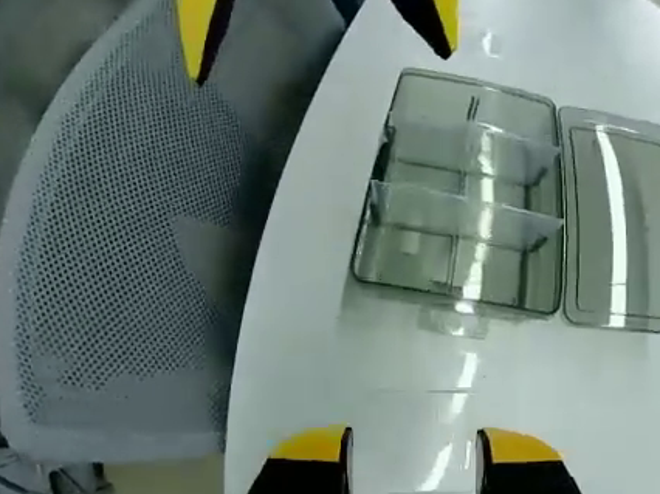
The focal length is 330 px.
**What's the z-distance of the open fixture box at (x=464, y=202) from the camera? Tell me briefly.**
The camera sees the open fixture box at (x=464, y=202) at a depth of 0.167 m.

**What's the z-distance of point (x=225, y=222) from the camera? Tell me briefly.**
The camera sees point (x=225, y=222) at a depth of 0.247 m.

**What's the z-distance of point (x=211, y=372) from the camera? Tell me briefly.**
The camera sees point (x=211, y=372) at a depth of 0.218 m.

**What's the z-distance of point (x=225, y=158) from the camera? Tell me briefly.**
The camera sees point (x=225, y=158) at a depth of 0.247 m.

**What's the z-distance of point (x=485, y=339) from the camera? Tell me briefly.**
The camera sees point (x=485, y=339) at a depth of 0.186 m.

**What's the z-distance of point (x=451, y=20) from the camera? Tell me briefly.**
The camera sees point (x=451, y=20) at a depth of 0.108 m.

